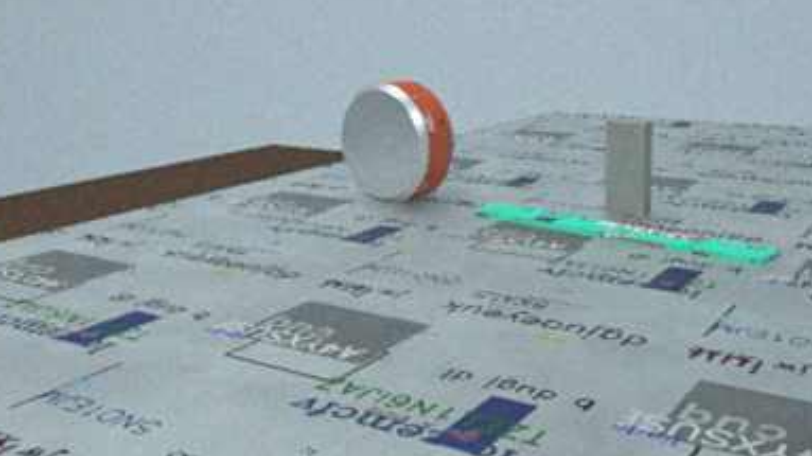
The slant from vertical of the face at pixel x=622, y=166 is 0 degrees.
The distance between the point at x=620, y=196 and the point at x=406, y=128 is 15.1 cm.
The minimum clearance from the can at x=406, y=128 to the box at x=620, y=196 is 10.6 cm.
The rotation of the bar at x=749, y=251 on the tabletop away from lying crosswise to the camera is 43 degrees.
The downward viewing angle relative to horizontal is 14 degrees.
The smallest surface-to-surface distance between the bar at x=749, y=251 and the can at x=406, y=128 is 4.1 cm.
